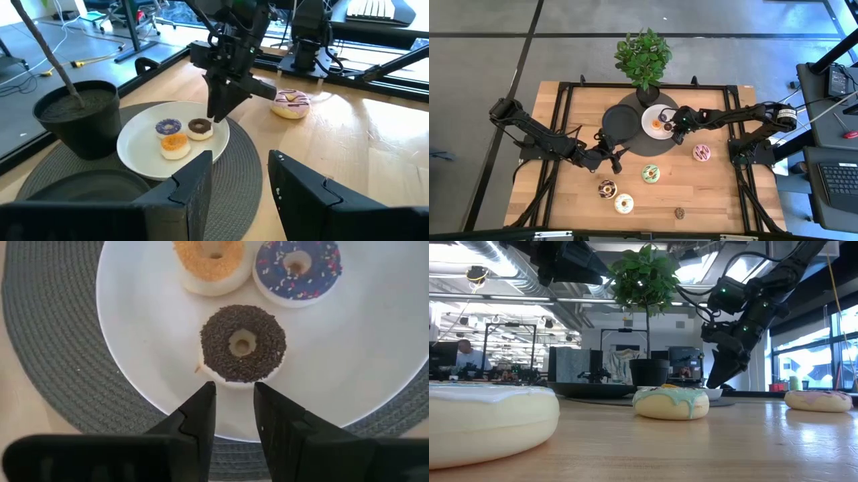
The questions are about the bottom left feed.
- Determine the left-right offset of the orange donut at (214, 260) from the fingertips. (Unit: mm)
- Left 11 mm.
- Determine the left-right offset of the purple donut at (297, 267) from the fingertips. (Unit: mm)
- Right 36 mm.
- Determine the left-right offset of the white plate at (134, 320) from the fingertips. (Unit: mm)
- Left 64 mm.
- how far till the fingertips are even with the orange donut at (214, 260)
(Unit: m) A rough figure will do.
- ~0.04 m.
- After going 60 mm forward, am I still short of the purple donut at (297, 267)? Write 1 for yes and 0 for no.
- 0
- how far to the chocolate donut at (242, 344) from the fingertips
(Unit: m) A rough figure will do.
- ~0.03 m.
